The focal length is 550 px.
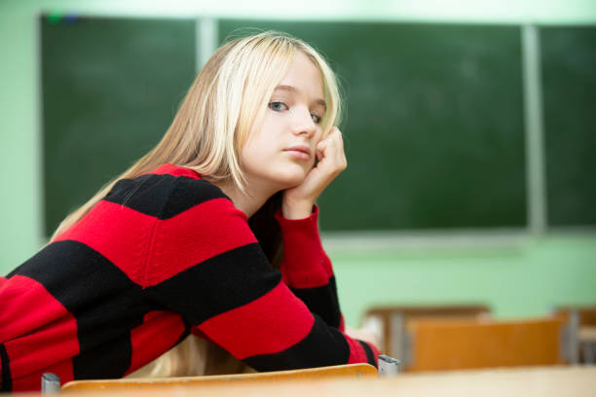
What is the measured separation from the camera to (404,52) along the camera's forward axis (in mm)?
3666

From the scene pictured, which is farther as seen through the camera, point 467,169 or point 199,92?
point 467,169

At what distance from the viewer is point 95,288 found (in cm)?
91

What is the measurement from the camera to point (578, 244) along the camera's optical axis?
3.81 meters

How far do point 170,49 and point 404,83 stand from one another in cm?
154

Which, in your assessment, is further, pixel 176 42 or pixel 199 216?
pixel 176 42

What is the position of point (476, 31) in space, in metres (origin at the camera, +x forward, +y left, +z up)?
(3.74, -1.22, 1.14)

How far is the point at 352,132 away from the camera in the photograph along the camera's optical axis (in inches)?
142

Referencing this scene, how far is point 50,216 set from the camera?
11.0ft

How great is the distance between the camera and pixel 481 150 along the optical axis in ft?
12.3

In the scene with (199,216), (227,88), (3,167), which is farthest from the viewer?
(3,167)

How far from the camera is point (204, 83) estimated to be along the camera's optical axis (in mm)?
1227

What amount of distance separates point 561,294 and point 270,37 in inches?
132

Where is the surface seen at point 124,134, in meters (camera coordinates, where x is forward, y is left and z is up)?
(3.44, 1.09, 0.40)

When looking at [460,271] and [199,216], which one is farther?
[460,271]

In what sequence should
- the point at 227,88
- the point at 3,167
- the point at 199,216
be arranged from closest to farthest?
the point at 199,216
the point at 227,88
the point at 3,167

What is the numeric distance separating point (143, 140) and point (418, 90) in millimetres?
1831

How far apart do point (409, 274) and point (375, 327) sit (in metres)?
1.44

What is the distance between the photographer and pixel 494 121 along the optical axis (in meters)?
3.74

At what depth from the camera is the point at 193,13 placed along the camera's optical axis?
345 centimetres

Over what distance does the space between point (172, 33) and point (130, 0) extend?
0.32 metres

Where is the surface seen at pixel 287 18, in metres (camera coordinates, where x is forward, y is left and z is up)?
(3.55, 0.07, 1.16)

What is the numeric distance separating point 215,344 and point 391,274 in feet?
8.61
